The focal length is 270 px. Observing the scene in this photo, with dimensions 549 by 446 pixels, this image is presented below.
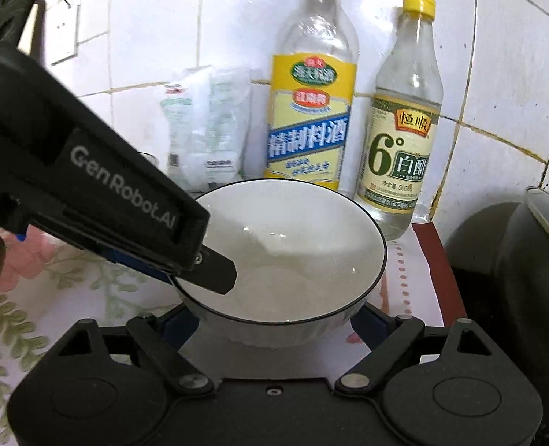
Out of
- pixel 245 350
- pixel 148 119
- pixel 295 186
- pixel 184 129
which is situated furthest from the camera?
pixel 148 119

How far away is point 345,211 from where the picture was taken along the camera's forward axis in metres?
0.16

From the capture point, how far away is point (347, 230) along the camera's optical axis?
0.16 m

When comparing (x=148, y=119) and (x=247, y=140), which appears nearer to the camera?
(x=247, y=140)

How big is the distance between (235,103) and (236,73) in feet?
0.11

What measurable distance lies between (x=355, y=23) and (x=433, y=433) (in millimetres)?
306

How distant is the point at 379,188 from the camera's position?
237mm

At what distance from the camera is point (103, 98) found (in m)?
0.32

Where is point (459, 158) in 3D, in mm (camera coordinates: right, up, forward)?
(209, 76, 252)

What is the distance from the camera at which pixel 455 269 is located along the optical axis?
1.004 feet

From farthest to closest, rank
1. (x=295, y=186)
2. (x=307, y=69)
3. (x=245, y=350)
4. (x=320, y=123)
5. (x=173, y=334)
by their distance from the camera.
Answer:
(x=320, y=123), (x=307, y=69), (x=295, y=186), (x=245, y=350), (x=173, y=334)

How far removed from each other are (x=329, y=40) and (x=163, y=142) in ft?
0.81

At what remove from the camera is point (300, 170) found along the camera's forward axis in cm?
24.7

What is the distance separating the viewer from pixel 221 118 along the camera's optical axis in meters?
0.27

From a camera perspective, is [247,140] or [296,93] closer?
[296,93]

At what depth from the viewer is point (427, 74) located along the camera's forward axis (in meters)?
0.18

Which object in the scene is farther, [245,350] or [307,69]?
[307,69]

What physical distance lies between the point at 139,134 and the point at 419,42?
35.6cm

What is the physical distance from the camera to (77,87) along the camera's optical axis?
314mm

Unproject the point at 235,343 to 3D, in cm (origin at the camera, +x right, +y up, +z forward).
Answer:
(-2.4, -7.3, 15.3)

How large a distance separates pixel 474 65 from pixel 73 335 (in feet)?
1.21

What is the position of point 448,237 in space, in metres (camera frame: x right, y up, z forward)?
(0.222, -0.015, 0.299)

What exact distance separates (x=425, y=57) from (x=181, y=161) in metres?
0.26
